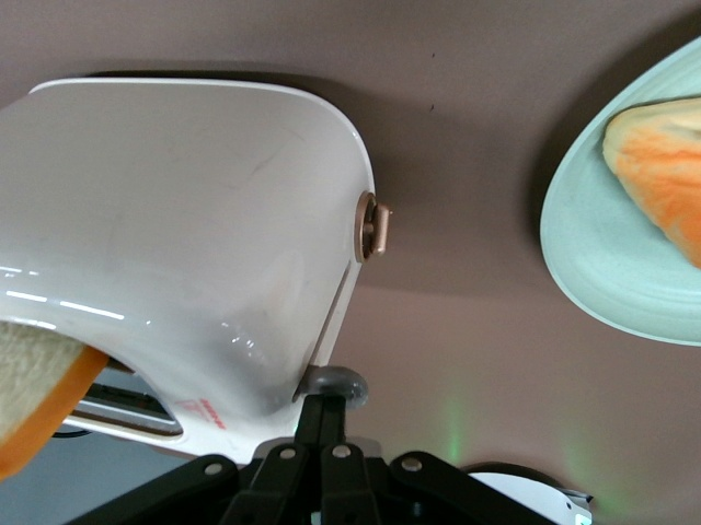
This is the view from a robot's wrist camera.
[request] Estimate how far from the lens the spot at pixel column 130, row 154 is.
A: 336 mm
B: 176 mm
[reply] B: 176 mm
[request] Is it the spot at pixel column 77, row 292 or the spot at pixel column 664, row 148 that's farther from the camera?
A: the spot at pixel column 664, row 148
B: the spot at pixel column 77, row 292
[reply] A: the spot at pixel column 664, row 148
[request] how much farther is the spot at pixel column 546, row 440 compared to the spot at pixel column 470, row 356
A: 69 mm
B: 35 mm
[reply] A: 69 mm
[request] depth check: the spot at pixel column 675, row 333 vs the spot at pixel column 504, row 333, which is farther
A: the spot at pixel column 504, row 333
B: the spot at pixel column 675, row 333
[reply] A: the spot at pixel column 504, row 333
